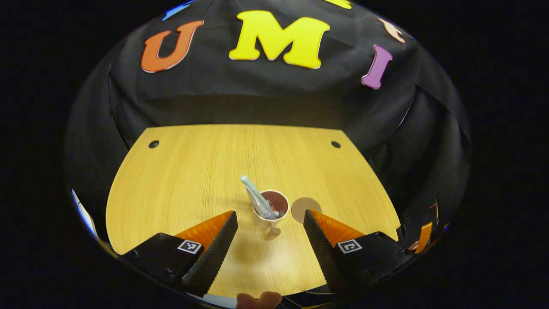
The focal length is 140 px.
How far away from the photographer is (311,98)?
523 mm

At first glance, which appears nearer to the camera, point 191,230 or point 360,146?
point 191,230

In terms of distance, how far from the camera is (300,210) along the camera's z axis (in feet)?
1.07

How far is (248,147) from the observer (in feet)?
1.62

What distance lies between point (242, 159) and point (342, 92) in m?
0.54

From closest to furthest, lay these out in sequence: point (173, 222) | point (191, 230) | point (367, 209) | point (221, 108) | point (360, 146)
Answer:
point (191, 230), point (173, 222), point (367, 209), point (221, 108), point (360, 146)

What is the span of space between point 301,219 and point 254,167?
22.6 cm

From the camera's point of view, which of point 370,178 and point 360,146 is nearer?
point 370,178

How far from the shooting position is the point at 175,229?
8.95 inches

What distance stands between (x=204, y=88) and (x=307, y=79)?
40.9 cm

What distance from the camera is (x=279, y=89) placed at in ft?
1.58

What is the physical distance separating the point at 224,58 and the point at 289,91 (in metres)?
0.30

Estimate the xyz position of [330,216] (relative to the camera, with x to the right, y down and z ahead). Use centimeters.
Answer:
(15.8, 18.2, 32.4)

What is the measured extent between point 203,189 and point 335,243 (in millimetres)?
354

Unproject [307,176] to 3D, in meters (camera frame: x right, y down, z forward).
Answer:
(0.112, 0.068, 0.425)

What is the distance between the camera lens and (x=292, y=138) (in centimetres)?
57.2

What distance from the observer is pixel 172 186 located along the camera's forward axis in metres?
0.31

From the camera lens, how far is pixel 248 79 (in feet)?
1.43

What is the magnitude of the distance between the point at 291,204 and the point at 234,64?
1.838 feet

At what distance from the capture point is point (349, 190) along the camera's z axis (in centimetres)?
40.8

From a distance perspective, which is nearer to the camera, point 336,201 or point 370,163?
point 336,201

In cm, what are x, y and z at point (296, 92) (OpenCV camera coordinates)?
(9.7, -30.2, 49.6)

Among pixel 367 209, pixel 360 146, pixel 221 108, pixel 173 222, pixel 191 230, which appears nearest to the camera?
pixel 191 230
